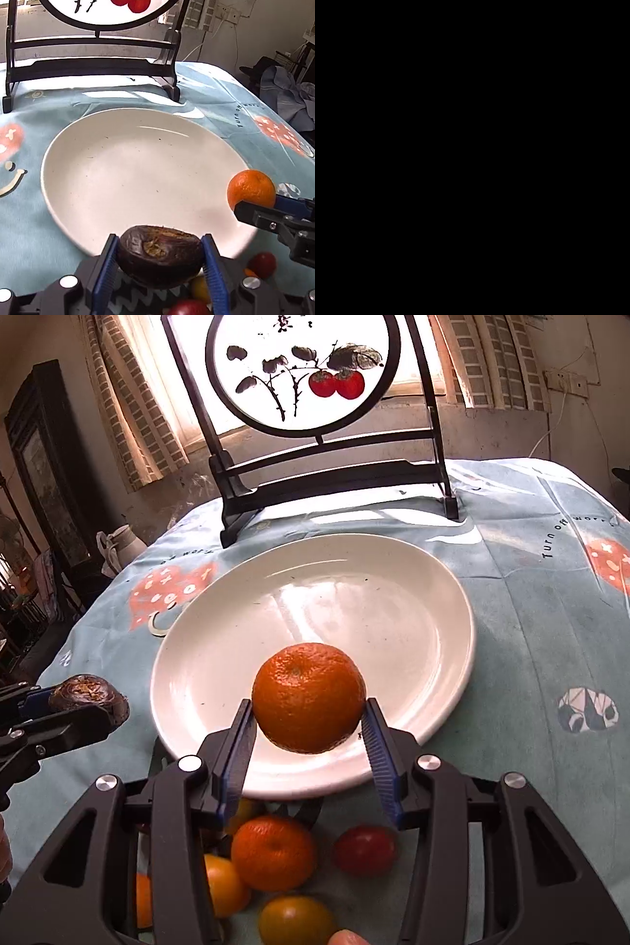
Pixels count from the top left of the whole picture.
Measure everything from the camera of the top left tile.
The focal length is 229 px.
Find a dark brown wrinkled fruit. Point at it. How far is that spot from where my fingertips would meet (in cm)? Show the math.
Where the fingertips would meet: pixel (159, 240), depth ≈ 13.1 cm
Dark brown wrinkled fruit: pixel (159, 257), depth ≈ 9.9 cm
Forward = object depth - fingertip depth = 9.9 - 13.1 = -3.2 cm
Right of the fingertips ≈ 0.0 cm
Down from the fingertips ≈ 0.0 cm
Total distance = √(forward² + right² + down²) = √((-3.2)² + 0.0² + 0.0²) = 3.2 cm
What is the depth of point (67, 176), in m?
0.243
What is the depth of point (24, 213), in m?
0.206
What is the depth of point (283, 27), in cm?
111.1
